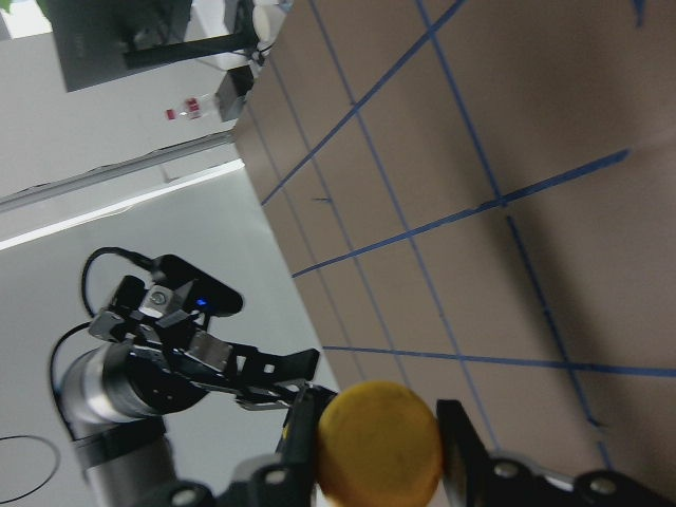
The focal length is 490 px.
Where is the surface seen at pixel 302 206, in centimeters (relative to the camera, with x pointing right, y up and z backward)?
(-9.4, 11.8, -122.6)

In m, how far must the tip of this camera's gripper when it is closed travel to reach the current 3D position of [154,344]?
0.257

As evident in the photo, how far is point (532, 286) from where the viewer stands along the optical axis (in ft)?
2.163

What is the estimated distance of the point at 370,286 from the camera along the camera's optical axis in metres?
1.077

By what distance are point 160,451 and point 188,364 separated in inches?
5.70

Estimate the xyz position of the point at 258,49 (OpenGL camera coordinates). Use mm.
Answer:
(-207, 517, -1240)

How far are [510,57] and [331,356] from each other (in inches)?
43.20

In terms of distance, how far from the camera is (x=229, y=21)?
4.091 ft

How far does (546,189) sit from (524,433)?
43.2 cm

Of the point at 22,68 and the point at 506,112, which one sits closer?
the point at 506,112

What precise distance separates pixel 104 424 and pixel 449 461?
0.390m

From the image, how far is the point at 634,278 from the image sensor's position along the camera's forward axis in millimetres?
525

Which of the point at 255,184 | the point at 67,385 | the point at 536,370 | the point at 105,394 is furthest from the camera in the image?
the point at 255,184

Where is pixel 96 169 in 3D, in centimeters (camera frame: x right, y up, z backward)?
(-68.1, 23.5, -137.2)

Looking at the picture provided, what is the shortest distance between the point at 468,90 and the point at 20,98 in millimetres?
2449

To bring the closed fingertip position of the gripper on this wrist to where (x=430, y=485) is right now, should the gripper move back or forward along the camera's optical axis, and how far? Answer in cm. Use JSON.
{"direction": "back", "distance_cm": 2.3}

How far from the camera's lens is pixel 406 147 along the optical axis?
0.777m

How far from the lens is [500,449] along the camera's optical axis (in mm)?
876

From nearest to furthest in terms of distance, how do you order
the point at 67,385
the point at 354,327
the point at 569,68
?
the point at 67,385, the point at 569,68, the point at 354,327

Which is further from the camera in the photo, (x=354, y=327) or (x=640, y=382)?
(x=354, y=327)

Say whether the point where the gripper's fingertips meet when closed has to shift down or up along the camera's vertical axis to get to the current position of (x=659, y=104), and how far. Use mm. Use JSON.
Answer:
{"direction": "up", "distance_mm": 192}

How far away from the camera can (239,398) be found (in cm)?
35.8

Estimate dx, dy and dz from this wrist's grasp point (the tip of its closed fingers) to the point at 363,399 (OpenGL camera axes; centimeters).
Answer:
(-0.5, 1.4, 1.5)

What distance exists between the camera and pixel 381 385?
14.9cm

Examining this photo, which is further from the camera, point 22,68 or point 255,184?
point 22,68

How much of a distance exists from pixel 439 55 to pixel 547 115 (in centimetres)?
17.8

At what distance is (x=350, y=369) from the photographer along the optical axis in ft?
4.522
